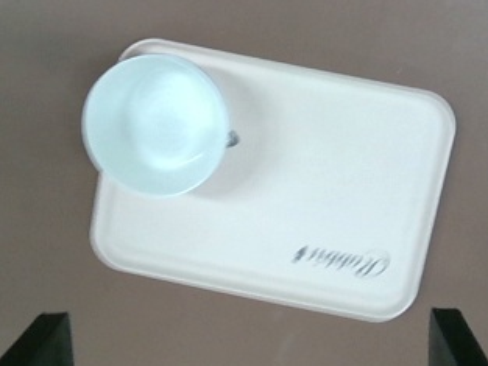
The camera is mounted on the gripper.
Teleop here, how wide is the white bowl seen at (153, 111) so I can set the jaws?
about 12.0cm

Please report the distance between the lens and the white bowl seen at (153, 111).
about 53.3cm

